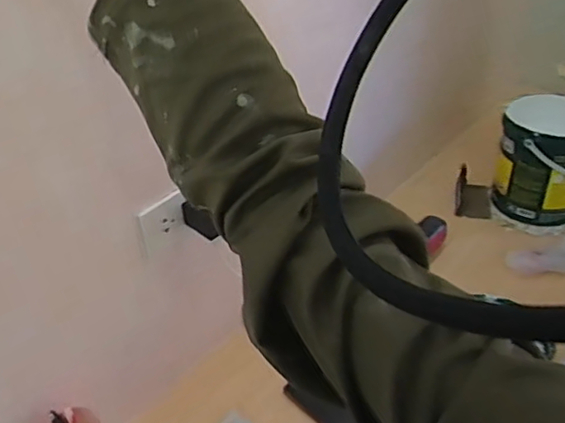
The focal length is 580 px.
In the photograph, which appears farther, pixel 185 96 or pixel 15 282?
pixel 15 282

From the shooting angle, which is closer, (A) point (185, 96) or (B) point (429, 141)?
(A) point (185, 96)

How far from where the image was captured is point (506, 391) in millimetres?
250

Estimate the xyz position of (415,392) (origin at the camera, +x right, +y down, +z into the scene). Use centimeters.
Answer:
(5.8, 8.0, 27.0)

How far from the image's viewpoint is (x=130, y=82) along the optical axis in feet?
1.138

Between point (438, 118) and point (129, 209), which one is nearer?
point (129, 209)

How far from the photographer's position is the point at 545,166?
106.3cm

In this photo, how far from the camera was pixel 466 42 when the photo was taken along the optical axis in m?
1.319

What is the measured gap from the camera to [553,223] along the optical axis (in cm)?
113.7

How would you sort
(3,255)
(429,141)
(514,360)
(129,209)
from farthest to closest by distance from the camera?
(429,141), (129,209), (3,255), (514,360)

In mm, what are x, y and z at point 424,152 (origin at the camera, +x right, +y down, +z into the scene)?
(332, -143, 1400)

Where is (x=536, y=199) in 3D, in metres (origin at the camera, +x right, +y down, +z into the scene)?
(0.460, -0.024, 1.109)

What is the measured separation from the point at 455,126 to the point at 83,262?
0.926 metres

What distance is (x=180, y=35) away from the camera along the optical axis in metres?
0.313

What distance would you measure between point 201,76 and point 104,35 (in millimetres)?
72

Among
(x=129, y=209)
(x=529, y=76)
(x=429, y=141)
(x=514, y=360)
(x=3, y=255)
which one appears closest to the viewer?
(x=514, y=360)

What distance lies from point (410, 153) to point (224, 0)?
115.5 centimetres

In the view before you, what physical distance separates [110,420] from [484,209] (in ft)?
2.691

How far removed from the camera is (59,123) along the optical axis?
598 millimetres

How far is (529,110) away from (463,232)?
26.0 centimetres

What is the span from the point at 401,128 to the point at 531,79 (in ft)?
0.966

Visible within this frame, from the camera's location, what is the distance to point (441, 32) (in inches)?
53.11

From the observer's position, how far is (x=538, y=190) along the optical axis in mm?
1092
